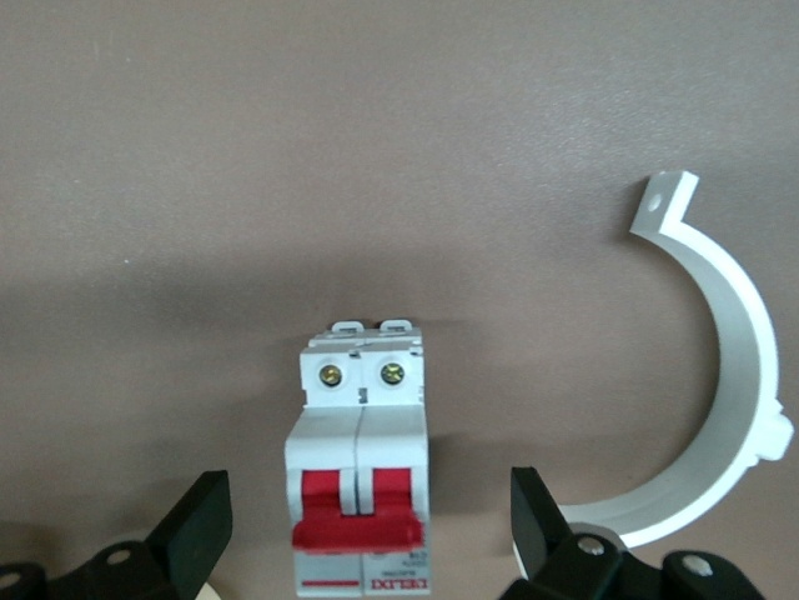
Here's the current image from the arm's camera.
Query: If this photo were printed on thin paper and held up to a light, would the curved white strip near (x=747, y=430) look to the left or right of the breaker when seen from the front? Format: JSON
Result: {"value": "right"}
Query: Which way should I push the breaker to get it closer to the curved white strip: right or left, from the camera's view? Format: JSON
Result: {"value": "right"}
